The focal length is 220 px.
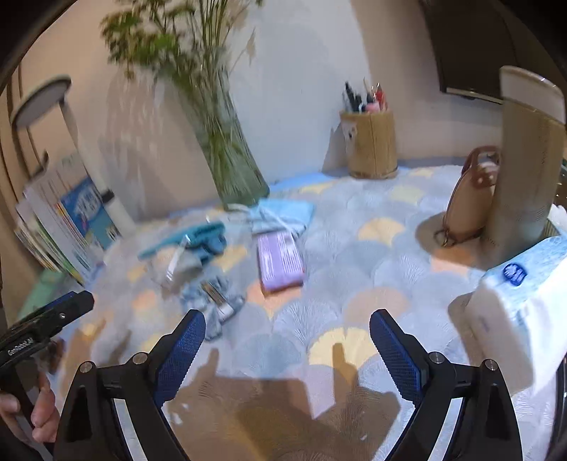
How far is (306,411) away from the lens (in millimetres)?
125

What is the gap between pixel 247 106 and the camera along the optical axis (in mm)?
330

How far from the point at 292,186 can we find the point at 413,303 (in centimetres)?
30.0

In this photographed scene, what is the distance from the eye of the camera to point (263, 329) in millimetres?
187

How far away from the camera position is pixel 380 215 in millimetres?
257

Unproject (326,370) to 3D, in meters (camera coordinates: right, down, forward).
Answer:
(0.031, 0.090, 0.146)

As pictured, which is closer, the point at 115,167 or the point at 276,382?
the point at 276,382

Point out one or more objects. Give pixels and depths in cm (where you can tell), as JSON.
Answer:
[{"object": "tan bag", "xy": [467, 202], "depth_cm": 16.5}, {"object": "tissue pack", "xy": [517, 301]}, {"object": "wooden pen holder", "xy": [370, 142], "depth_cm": 28.8}, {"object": "tall grey cylinder", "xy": [524, 170]}, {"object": "purple pack", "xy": [280, 259], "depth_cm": 21.8}]

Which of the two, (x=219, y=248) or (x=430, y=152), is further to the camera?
(x=430, y=152)

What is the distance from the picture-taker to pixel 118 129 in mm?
330

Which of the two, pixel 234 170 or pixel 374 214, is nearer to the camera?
pixel 374 214

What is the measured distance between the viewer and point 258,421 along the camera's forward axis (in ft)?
0.411

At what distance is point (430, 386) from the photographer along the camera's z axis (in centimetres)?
5.1

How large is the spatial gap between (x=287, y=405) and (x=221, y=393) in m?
0.057

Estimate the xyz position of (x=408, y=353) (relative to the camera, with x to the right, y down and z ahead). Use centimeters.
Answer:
(4.8, 4.0, 7.0)

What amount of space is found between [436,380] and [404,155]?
45.4 centimetres

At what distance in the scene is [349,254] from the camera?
0.226 meters

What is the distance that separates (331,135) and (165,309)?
1.305ft
